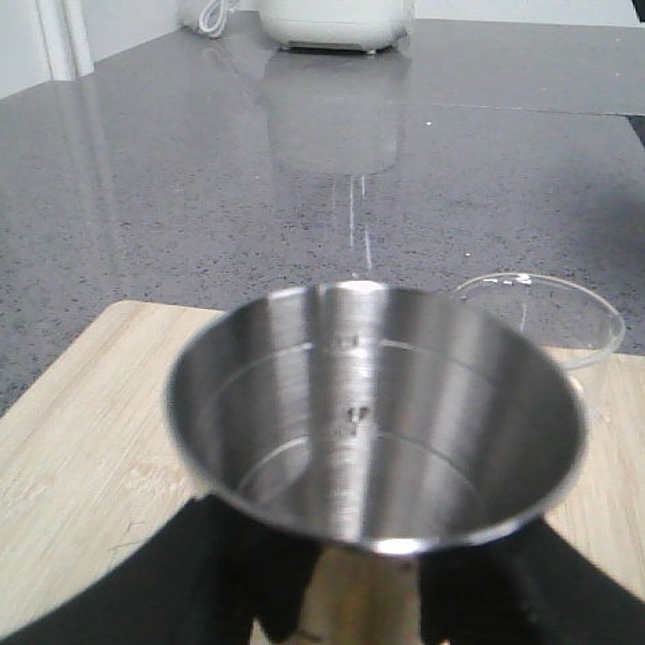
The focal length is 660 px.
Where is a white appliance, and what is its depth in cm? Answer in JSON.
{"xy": [336, 20], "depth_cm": 88.0}
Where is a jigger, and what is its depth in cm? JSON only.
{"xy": [356, 450], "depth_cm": 13.7}
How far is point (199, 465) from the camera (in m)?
0.082
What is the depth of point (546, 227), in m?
0.436
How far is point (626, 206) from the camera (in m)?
0.470
